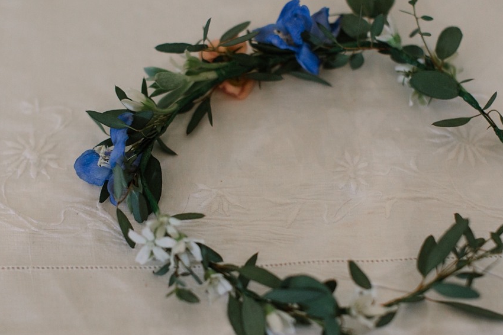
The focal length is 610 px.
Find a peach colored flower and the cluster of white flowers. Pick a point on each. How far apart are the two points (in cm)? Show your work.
Peach colored flower: at (232, 83), depth ≈ 36.5 cm
Cluster of white flowers: at (165, 243), depth ≈ 27.3 cm
Gap across the image ≈ 8.8 cm
Depth gap = 36.5 − 27.3 = 9.2 cm
Distance = √(gap across the image² + depth gap²) = √(8.8² + 9.2²) = 12.7 cm
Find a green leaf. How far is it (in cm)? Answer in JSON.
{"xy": [477, 311], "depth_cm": 27.1}
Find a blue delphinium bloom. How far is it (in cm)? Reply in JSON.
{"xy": [104, 157], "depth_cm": 30.7}
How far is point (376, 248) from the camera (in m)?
0.302
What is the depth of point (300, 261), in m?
0.300
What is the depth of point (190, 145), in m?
0.343
